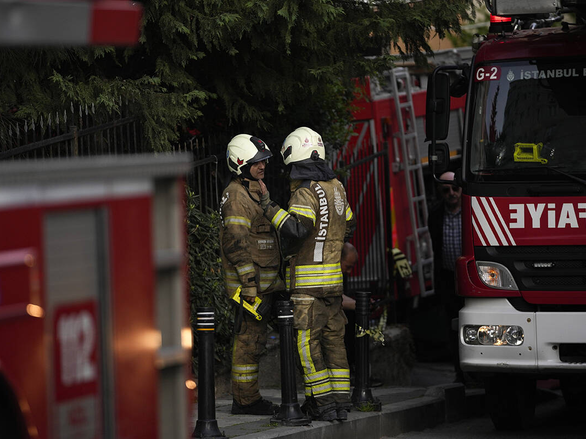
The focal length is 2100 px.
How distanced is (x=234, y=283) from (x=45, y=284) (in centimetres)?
945

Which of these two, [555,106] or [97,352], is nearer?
[97,352]

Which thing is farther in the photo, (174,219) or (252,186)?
(252,186)

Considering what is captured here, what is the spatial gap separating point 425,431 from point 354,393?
119cm

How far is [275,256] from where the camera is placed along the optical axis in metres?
15.8

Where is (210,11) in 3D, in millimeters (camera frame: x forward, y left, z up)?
(17889, 702, 1777)

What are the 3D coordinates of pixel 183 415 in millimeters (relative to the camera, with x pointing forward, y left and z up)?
(6952, 364, -651)

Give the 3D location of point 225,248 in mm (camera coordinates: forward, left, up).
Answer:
(15155, 484, -208)

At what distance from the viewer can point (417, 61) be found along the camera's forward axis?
20.8 m

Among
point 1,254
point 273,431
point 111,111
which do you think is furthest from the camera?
point 111,111

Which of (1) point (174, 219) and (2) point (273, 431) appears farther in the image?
(2) point (273, 431)

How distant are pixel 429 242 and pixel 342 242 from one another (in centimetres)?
1081

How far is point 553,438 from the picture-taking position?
16.0 meters

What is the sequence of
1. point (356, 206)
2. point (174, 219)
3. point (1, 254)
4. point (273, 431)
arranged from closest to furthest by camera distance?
point (1, 254) → point (174, 219) → point (273, 431) → point (356, 206)

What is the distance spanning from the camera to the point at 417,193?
85.0ft

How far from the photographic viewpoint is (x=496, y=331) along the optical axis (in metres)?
14.9

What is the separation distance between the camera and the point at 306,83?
19454 millimetres

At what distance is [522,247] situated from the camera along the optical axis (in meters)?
15.0

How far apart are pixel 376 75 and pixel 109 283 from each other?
13758 mm

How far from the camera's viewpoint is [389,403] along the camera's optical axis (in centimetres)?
1752

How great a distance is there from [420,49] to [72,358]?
577 inches

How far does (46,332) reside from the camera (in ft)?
19.5

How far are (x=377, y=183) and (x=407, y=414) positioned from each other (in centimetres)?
727
